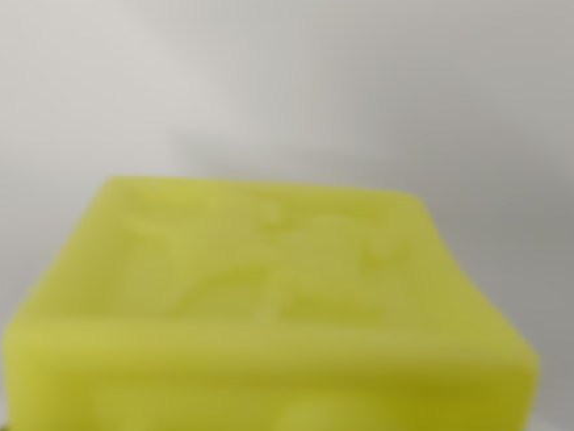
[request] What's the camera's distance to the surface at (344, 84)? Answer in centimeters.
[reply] 14.8 cm
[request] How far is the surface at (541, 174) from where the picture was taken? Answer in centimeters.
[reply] 15.7 cm
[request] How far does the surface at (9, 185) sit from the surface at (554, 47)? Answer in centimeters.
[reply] 12.6 cm
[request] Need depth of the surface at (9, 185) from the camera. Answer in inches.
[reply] 6.0 in
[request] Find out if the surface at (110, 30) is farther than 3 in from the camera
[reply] yes
